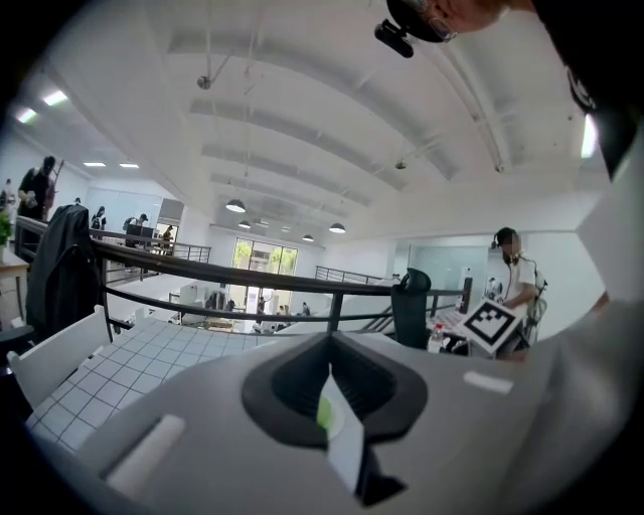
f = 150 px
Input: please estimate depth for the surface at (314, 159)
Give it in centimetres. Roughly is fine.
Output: 335
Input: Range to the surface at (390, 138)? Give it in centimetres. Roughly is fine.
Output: 236
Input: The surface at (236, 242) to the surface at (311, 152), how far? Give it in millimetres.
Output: 4063
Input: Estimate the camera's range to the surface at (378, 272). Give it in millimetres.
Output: 4731
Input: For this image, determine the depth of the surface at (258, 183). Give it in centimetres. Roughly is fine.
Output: 431
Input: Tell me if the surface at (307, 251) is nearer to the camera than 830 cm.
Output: yes
